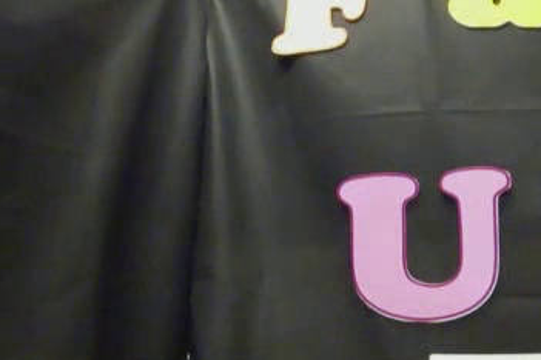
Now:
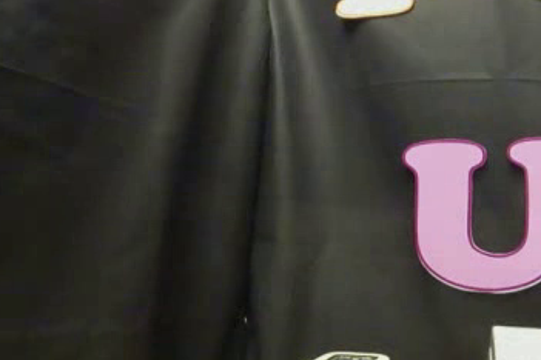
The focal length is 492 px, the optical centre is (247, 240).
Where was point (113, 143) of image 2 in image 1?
[48, 184]
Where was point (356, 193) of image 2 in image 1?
[293, 228]
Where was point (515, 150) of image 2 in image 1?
[447, 180]
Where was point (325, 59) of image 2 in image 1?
[261, 96]
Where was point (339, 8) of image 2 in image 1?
[275, 45]
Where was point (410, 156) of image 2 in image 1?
[345, 190]
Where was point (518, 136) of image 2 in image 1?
[451, 166]
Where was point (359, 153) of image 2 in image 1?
[295, 189]
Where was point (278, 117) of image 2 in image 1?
[214, 154]
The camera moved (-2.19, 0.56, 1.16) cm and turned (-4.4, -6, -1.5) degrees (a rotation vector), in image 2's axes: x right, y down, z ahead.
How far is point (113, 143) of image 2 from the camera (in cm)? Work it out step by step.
Match in image 1: (48, 184)
Lens distortion: too large to triangulate
Depth by eye ≈ 66.3 cm
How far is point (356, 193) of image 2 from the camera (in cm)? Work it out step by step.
Match in image 1: (293, 228)
Lens distortion: too large to triangulate
Depth by eye ≈ 89.9 cm
